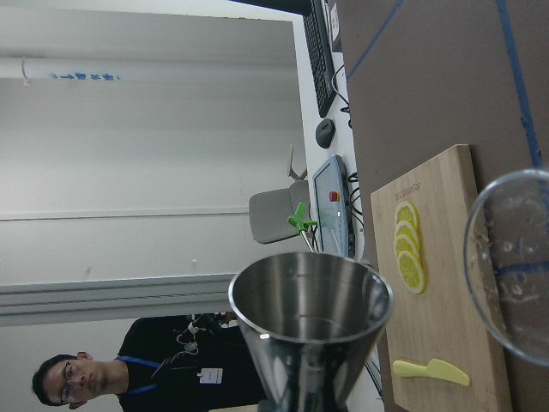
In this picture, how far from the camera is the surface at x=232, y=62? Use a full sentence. The estimated depth of the surface at x=232, y=62 from the camera is 8.3 ft.
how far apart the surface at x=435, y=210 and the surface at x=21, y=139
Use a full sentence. Measured point to point, the surface at x=435, y=210 and the surface at x=21, y=139 are 9.1 ft apart.
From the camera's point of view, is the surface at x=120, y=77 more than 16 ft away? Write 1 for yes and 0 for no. 0
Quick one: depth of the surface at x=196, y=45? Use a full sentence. In this image, the depth of the surface at x=196, y=45 is roughly 7.8 ft.
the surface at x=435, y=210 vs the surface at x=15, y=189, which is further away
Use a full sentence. Of the surface at x=435, y=210 and the surface at x=15, y=189, the more remote from the camera is the surface at x=15, y=189.
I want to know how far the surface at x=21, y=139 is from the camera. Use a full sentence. The camera sees the surface at x=21, y=139 at a depth of 8.3 ft.
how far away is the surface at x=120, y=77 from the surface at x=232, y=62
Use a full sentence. Taking depth into account, the surface at x=232, y=62 and the surface at x=120, y=77 are 2.2 ft apart.
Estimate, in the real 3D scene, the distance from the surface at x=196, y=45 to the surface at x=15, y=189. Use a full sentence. The distance of the surface at x=196, y=45 from the surface at x=15, y=189 is about 4.7 ft.
